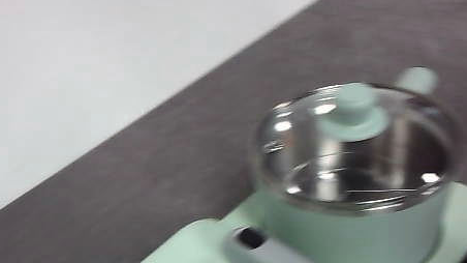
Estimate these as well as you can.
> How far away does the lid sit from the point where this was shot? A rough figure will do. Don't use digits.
Forty-two centimetres.
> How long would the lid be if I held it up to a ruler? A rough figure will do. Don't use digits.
Sixteen centimetres.
